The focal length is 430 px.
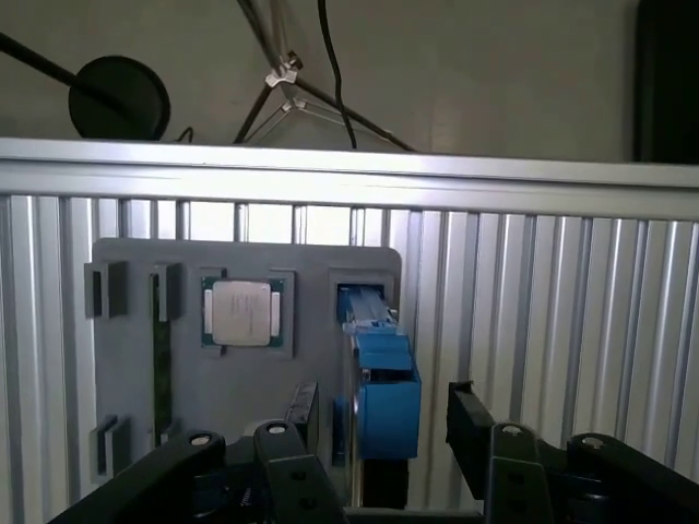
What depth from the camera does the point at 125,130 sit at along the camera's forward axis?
1.063 metres

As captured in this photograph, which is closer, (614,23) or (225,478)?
(225,478)

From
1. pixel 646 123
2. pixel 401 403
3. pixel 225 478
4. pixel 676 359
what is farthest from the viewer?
pixel 646 123

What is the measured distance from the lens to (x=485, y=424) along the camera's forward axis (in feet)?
0.394

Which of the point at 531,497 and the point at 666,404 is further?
the point at 666,404

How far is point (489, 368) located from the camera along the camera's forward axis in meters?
0.307

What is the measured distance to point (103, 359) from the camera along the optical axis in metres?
0.295

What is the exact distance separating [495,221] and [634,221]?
0.328 ft

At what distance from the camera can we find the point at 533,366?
307mm

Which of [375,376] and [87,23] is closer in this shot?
[375,376]

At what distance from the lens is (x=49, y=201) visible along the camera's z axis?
0.291m

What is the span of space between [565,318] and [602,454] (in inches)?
8.85

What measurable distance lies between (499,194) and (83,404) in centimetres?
32.7

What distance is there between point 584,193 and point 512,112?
0.901 meters

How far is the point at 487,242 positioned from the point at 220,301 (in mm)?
184

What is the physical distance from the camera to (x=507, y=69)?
108.7 centimetres

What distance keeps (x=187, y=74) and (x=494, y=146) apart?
0.799m

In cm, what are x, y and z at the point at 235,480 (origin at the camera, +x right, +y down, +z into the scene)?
(-2.7, 5.1, 10.2)

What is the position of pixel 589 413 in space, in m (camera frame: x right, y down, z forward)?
(0.175, 0.106, 0.312)

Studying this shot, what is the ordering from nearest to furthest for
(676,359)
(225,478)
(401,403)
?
(225,478) < (401,403) < (676,359)

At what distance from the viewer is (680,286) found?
307 millimetres

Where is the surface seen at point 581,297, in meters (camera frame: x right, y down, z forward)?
(0.165, 0.021, 0.304)

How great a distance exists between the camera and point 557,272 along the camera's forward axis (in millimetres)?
303
